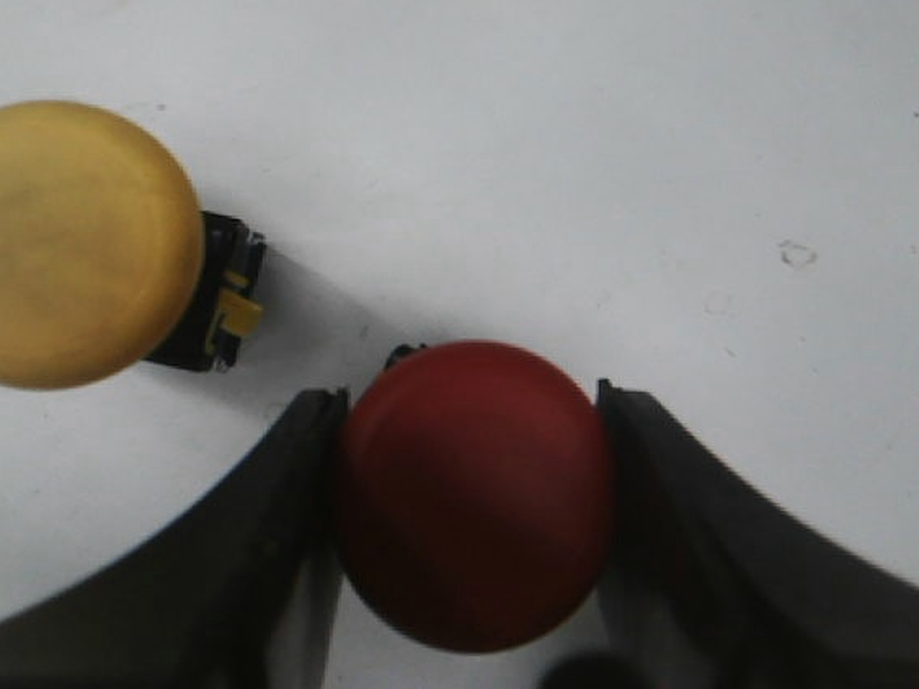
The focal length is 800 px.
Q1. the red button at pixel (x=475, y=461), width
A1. 0.036m

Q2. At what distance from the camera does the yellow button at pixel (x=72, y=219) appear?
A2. 0.104m

